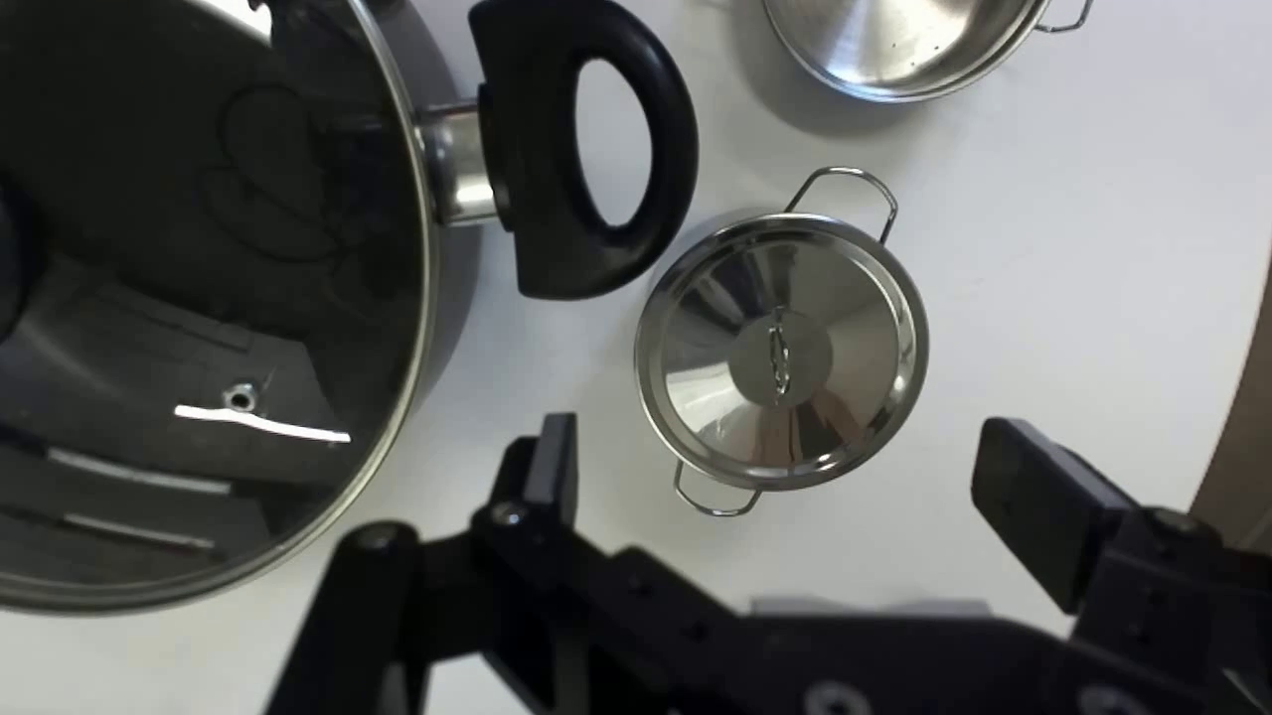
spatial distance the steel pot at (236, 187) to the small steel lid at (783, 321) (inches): 9.1
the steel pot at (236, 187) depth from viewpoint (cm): 30.3
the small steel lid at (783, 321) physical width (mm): 99
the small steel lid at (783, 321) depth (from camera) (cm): 24.8
